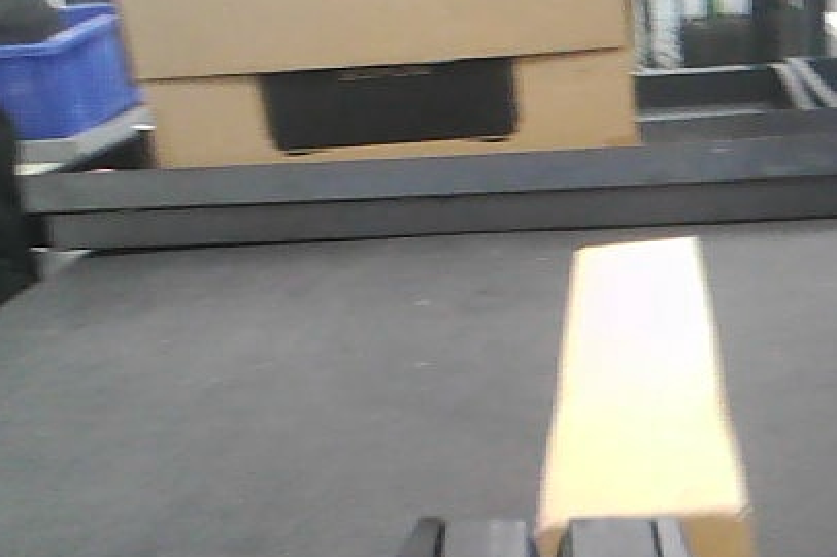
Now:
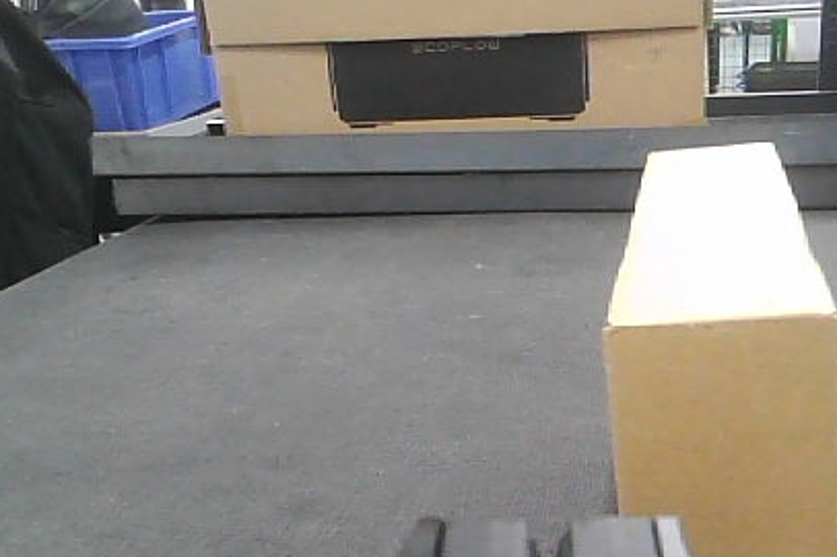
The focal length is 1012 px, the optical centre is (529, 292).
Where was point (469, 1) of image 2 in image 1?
[398, 28]
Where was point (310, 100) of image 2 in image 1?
[243, 129]
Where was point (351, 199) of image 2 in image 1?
[291, 226]
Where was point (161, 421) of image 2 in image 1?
[121, 502]
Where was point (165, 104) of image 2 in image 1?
[88, 104]
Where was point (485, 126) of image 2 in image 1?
[421, 150]
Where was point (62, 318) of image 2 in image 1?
[9, 379]
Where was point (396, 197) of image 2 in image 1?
[336, 223]
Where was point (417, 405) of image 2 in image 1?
[371, 472]
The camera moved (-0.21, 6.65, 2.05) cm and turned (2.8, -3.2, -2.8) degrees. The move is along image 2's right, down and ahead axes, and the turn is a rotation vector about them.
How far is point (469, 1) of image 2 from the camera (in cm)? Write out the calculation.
Same point in image 1: (398, 28)
Lens distortion: small
With the camera's turn undone = (398, 28) rotated by (-2.8, 3.2, 2.8) degrees = (468, 77)
Shift in y = 77 - 1 = 76 px
Pixels from centre = 77 - 292 = -215 px
Depth = (focal length · move down - pixels from centre · move ahead) / shift = (1012 · 6.65 - (-215) · 2.05) / 76 = (6729.8 - (-440.75)) / 76 = 7170.55 / 76 = 94.3 cm
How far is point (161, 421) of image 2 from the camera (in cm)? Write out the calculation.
Same point in image 1: (121, 502)
Lens distortion: small
With the camera's turn undone = (121, 502) rotated by (-2.8, 3.2, 2.8) degrees = (171, 530)
Shift in y = 530 - 421 = 109 px
Pixels from centre = 530 - 292 = 238 px
Depth = (focal length · move down - pixels from centre · move ahead) / shift = (1012 · 6.65 - 238 · 2.05) / 109 = (6729.8 - 487.9) / 109 = 6241.9 / 109 = 57.3 cm
